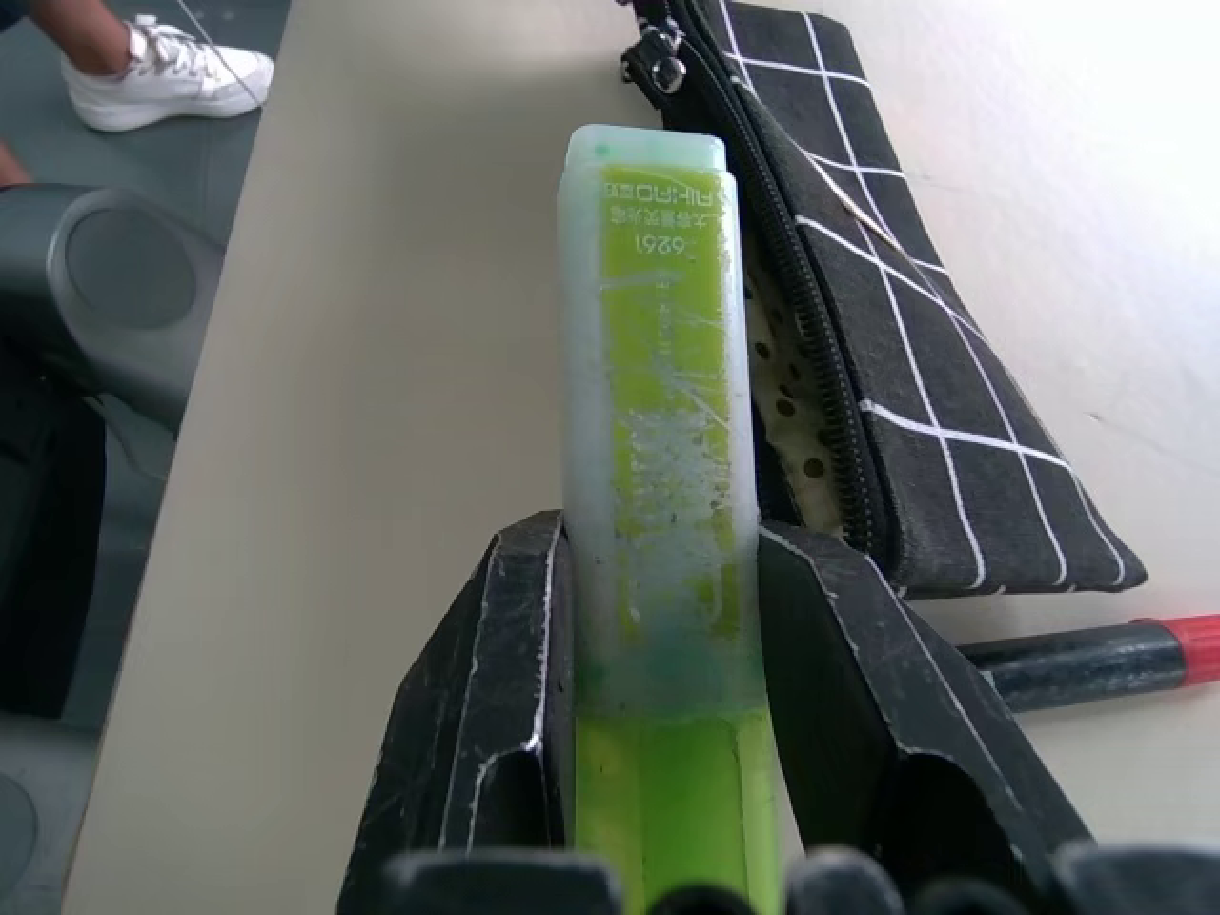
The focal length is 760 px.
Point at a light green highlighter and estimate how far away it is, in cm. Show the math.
Location: (649, 363)
Opposite edges: (566, 525), (758, 517)
Span in the image = √((758 − 566)² + (525 − 517)²) = 192 px
Real span ≈ 2.4 cm
Distance from the camera = focal length × real span ÷ span in the image = 760 × 2.4 ÷ 192 = 9.5 cm
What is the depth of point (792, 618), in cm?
8.2
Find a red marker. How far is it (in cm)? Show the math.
Location: (1091, 658)
Opposite edges: (1090, 630), (1100, 700)
Span in the image = √((1100 − 1090)² + (700 − 630)²) = 71 px
Real span ≈ 1.6 cm
Distance from the camera = focal length × real span ÷ span in the image = 760 × 1.6 ÷ 71 = 17.1 cm
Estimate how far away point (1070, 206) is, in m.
0.261
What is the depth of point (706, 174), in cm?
10.3
